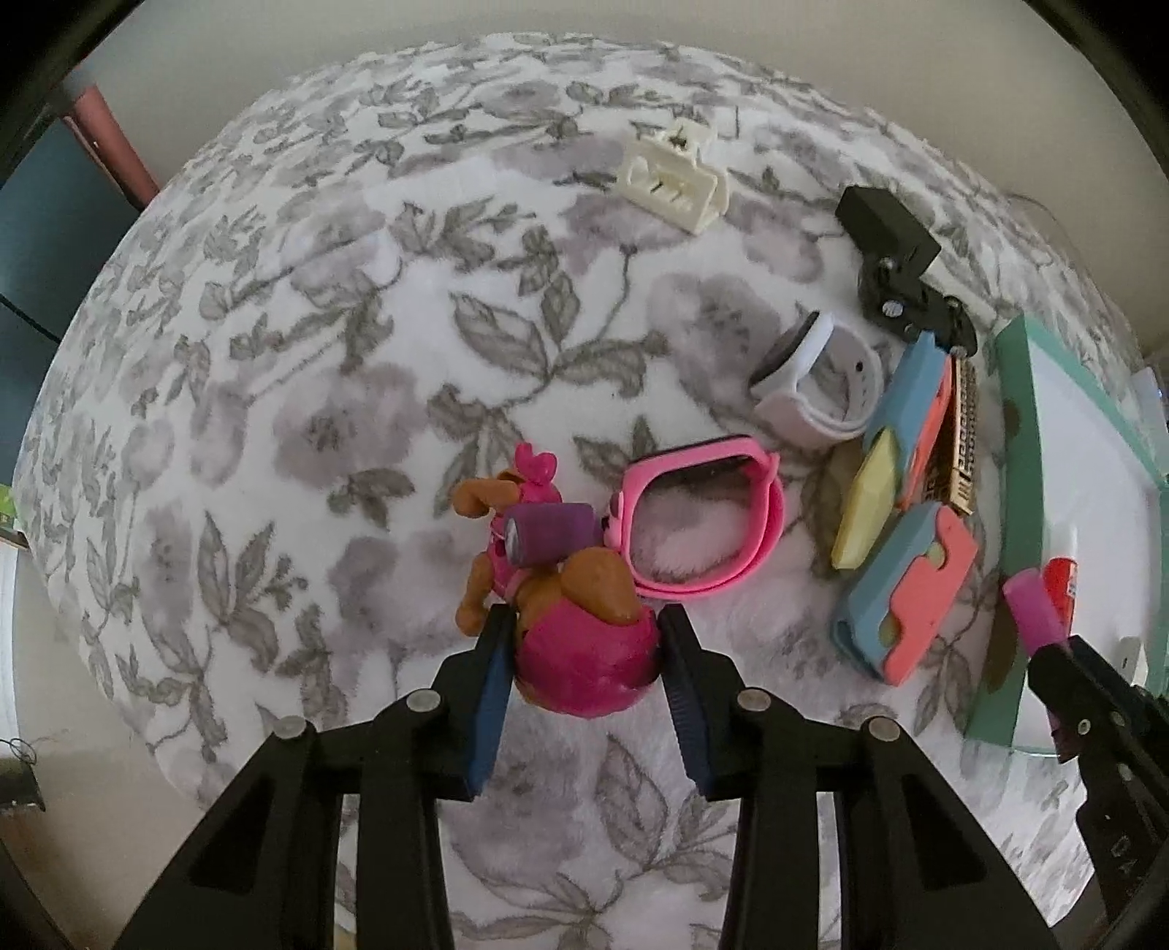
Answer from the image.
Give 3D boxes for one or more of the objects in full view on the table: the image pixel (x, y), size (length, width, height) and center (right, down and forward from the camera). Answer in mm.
- blue and yellow cutter: [899, 438], [102, 34, 35], [117, -11, 144] mm
- blue and yellow cutter: [890, 612], [72, 40, 24], [120, 40, 134] mm

